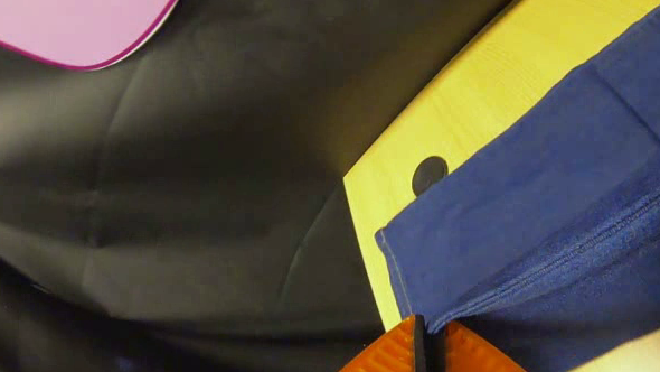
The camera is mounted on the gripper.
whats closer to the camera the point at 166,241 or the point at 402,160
point at 402,160
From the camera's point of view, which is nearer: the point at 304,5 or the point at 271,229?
point at 304,5
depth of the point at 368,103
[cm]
44.7
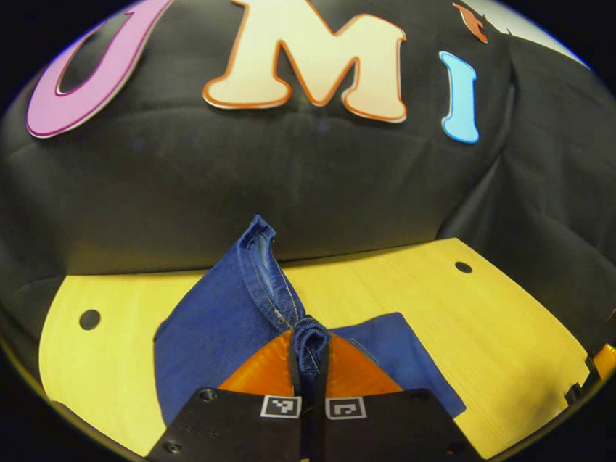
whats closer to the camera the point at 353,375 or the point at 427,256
point at 353,375
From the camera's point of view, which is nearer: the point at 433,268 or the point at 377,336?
point at 377,336
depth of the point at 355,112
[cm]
30.8
